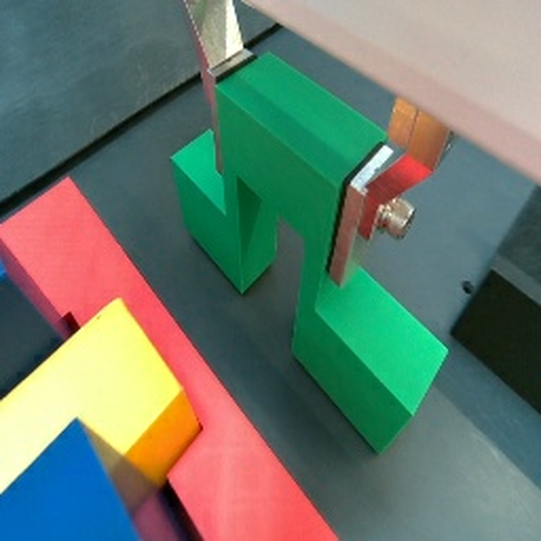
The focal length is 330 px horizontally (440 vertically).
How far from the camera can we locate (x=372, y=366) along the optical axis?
14.4cm

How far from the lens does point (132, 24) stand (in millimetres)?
283

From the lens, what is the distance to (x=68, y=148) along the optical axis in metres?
0.263

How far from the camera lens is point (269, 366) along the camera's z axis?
188mm

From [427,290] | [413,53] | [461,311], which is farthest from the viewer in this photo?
[427,290]

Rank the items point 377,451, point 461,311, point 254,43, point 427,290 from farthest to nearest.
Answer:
point 254,43, point 427,290, point 461,311, point 377,451

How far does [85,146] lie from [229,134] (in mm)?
197

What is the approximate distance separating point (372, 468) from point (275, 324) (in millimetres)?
78

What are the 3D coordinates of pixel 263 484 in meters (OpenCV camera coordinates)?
(0.000, 0.054, 0.111)

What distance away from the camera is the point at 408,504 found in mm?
155

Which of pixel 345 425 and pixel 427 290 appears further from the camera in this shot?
pixel 427 290

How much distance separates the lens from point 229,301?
0.684 feet

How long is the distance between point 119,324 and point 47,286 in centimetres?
6.5

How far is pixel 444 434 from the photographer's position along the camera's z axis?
0.169 m

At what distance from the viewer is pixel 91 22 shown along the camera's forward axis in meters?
0.267

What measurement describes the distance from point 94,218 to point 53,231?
0.020 m

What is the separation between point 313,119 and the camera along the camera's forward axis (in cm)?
12.9

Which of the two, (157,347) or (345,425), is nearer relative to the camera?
(157,347)

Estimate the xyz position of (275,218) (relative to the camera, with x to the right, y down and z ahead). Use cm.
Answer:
(0.7, -2.5, 20.7)

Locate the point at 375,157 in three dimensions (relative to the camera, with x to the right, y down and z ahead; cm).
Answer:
(4.1, -3.2, 12.1)

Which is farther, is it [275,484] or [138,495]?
[275,484]

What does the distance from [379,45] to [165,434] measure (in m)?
0.098

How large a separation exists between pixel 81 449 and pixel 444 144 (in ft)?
0.342
